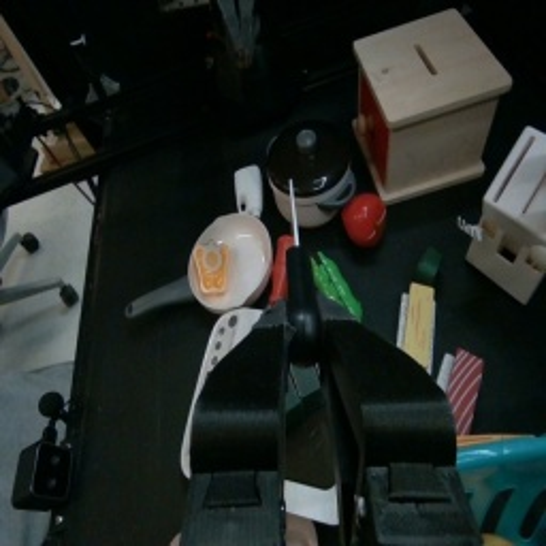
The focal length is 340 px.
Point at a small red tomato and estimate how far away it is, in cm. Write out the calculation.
Location: (361, 214)
Edges: (342, 220), (384, 220)
Size in the image = 384 − 342 = 42 px
Real size ≈ 5.4 cm
Distance = focal length × real size / size in the image = 340 × 5.4 / 42 = 43.7 cm
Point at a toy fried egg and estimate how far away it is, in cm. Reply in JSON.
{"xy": [212, 269], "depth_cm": 45.8}
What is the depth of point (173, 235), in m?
0.528
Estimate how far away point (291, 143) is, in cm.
46.2
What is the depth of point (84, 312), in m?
0.493
